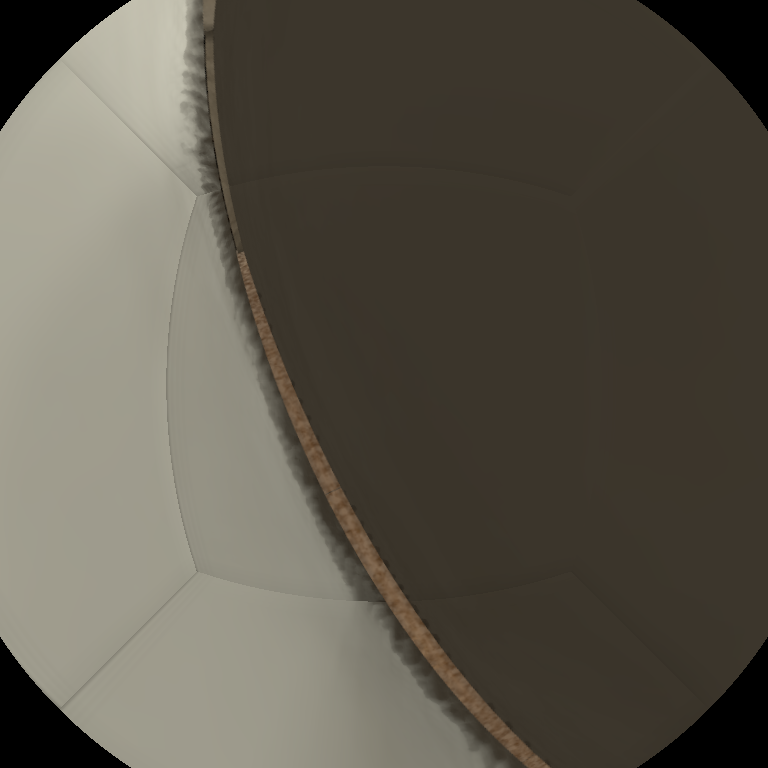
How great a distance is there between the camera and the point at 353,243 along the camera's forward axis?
122 millimetres

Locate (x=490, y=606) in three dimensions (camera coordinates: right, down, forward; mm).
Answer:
(76, 160, 143)

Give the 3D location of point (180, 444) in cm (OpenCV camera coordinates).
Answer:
(-7.6, 2.2, 8.2)

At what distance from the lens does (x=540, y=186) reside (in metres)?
0.038

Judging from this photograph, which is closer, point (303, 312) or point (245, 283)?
point (303, 312)

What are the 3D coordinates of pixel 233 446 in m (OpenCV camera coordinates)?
(-0.096, 0.040, 0.156)

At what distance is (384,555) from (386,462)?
84.6cm

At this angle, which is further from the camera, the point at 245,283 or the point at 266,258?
the point at 245,283

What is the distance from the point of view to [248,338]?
0.671m

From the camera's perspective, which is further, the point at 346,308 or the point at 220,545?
the point at 346,308

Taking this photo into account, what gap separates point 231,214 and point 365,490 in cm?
356.5

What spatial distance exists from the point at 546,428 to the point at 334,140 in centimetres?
14.4

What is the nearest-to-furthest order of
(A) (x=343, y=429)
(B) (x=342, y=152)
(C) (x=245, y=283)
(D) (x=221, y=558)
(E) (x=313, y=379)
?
(D) (x=221, y=558)
(B) (x=342, y=152)
(A) (x=343, y=429)
(E) (x=313, y=379)
(C) (x=245, y=283)

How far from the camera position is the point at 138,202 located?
0.078m

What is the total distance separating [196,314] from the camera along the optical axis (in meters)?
0.173

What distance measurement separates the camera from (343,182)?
10.4 centimetres

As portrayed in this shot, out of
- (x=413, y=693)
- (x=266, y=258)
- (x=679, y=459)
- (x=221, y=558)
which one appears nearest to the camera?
(x=679, y=459)

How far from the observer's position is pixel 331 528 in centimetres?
62.3

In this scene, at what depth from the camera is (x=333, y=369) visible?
0.282 metres

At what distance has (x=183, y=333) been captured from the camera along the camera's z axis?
129 millimetres

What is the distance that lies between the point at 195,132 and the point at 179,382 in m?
0.713

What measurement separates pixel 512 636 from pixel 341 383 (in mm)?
272

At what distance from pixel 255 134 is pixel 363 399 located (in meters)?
0.374
